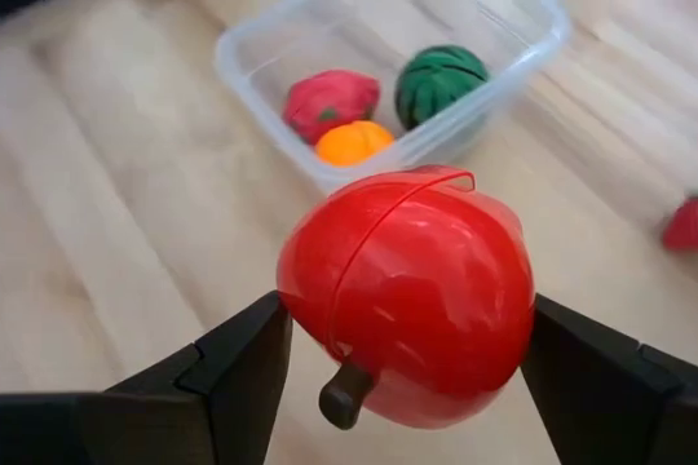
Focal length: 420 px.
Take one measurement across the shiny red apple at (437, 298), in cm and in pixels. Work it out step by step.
Physical size ~ 5.1 cm
Opposite edges: (331, 197), (513, 371)
Apparent size = sqrt((513 - 331)**2 + (371 - 197)**2) = 252 px
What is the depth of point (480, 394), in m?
0.079
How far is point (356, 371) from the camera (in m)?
0.079
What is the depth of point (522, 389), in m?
0.230
